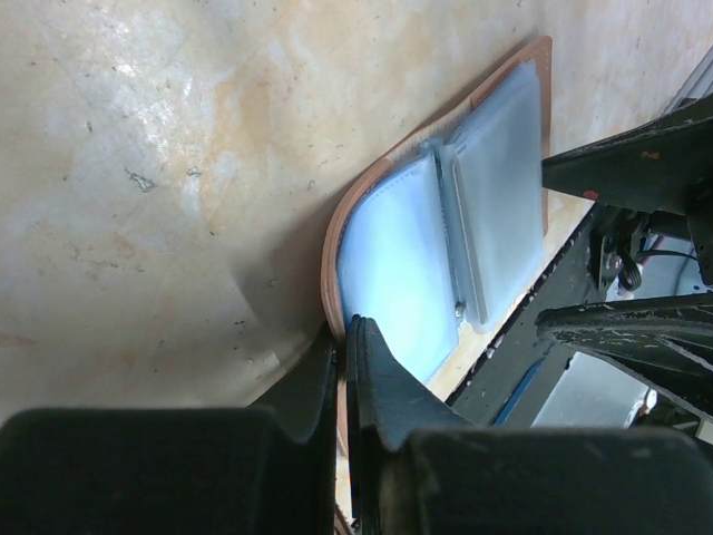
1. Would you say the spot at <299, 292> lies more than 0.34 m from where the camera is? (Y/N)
N
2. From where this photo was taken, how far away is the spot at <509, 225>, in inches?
Around 8.2 in.
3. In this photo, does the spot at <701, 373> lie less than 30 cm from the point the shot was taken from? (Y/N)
Y
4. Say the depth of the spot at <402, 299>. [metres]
Its depth is about 0.171 m.
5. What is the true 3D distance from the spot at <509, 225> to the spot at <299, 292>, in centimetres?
They're about 10.9 cm apart.
